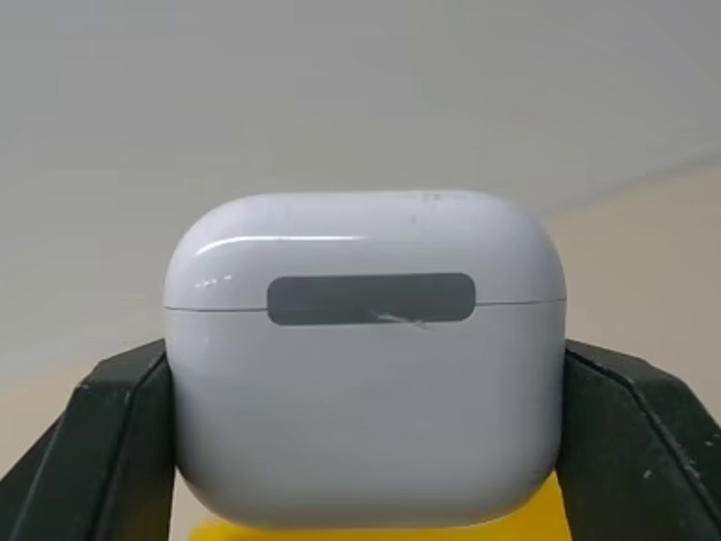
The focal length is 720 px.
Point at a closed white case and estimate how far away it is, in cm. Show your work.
Pixel: (364, 356)
Edge pixels: (168, 363), (563, 357)
Apparent span = √((563 - 168)² + (363 - 357)²) = 395 px
Actual span ≈ 4.8 cm
Distance = focal length · actual span / apparent span = 720 · 4.8 / 395 = 8.7 cm
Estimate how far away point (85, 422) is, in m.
0.073
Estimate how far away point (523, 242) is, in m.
0.085
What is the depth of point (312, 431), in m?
0.087
